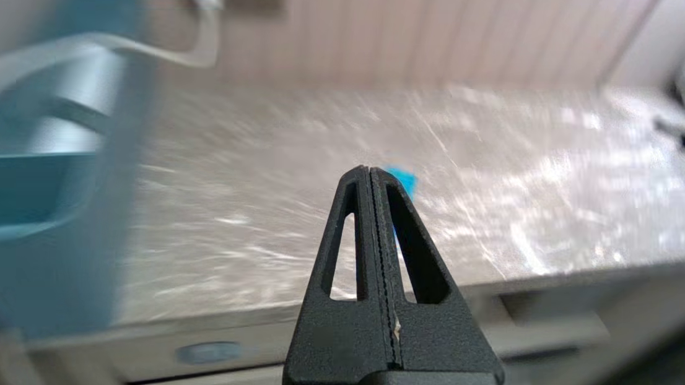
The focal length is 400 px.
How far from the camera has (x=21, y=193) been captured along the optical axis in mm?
337

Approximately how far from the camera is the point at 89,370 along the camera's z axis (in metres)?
0.504

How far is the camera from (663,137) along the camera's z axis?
0.861 meters

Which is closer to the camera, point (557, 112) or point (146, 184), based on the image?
point (146, 184)

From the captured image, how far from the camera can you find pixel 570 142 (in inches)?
31.54

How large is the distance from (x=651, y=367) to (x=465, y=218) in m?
0.776

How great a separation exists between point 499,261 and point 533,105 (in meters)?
0.506

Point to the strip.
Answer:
(405,180)

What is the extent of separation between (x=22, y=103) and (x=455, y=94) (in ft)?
2.537

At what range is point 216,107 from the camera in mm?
741

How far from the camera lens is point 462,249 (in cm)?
55.8

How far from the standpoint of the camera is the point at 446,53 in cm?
85.4

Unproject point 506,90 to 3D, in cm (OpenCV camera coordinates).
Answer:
(38.3, -24.0, 94.1)

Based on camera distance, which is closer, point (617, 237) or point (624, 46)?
point (617, 237)

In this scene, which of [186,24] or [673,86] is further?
[673,86]

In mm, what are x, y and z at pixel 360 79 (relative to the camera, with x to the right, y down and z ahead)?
(38, -241, 856)

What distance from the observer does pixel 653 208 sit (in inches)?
26.49

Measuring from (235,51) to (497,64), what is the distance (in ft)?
1.866
